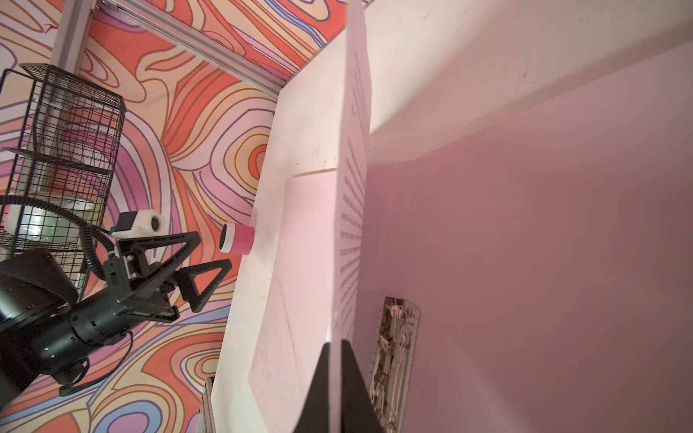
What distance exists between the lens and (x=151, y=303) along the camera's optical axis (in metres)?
0.270

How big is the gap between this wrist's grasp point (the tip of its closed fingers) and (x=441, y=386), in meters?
0.097

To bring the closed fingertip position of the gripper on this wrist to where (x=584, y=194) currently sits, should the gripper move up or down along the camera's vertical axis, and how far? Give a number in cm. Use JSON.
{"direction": "up", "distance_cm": 6.0}

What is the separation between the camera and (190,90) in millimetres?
553

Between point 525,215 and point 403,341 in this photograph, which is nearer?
point 525,215

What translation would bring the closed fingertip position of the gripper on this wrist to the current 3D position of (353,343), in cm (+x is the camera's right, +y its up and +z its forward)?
(1.9, -5.6, 12.2)

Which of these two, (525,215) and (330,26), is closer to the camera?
(525,215)

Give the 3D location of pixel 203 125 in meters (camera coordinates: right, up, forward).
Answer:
(-0.305, 0.199, 0.571)

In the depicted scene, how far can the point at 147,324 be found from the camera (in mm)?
547

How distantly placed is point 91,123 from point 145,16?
0.738ft

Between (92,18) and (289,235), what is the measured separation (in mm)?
538

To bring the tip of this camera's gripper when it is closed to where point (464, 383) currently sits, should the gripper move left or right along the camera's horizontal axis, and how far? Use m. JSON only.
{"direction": "right", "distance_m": 0.075}

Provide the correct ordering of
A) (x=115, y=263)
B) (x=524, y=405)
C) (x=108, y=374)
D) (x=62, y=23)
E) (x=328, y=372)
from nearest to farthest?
(x=328, y=372) → (x=524, y=405) → (x=115, y=263) → (x=62, y=23) → (x=108, y=374)

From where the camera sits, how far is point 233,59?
0.570 m

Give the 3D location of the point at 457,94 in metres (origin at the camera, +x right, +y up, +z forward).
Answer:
(0.093, 0.085, 0.181)

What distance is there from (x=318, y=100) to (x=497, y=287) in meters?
0.354

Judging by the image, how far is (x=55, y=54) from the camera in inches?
16.57

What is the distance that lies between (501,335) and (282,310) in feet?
0.912

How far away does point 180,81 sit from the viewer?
54.1cm

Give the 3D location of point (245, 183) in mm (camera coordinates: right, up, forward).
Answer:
(-226, 79, 632)

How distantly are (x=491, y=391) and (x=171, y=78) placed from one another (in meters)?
0.701

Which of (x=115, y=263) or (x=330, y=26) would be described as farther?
(x=330, y=26)

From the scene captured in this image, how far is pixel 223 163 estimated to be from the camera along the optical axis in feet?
1.974

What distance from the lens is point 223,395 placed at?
0.483m

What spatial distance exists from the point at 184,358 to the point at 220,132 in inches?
20.49

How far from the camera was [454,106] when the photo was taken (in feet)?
0.594

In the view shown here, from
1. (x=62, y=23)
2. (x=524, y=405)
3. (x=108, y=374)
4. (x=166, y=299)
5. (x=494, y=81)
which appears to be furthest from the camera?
(x=108, y=374)
